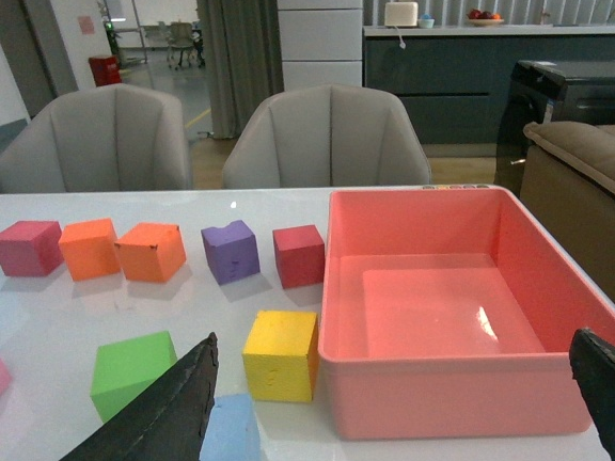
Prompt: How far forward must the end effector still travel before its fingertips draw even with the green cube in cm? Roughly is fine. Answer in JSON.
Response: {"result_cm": 18}

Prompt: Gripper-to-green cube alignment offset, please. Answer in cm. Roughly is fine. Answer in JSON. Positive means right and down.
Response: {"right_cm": -19, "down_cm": 20}

